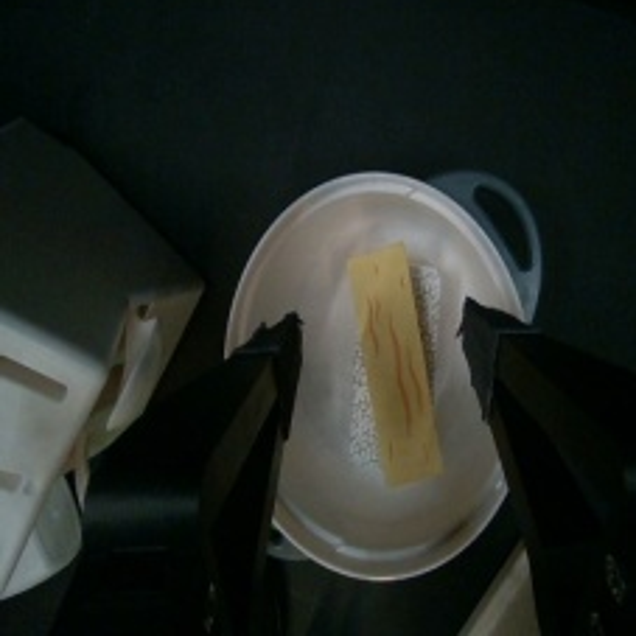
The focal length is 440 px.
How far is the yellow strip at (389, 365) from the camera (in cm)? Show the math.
Real size ≈ 2.7 cm
Opposite edges: (365, 370), (425, 360)
Size in the image = √((425 - 365)² + (370 - 360)²) = 61 px
Depth = focal length × real size / size in the image = 440 × 2.7 / 61 = 19.5 cm
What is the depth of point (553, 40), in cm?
20.9
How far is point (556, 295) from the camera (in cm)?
21.2
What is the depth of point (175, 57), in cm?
23.9
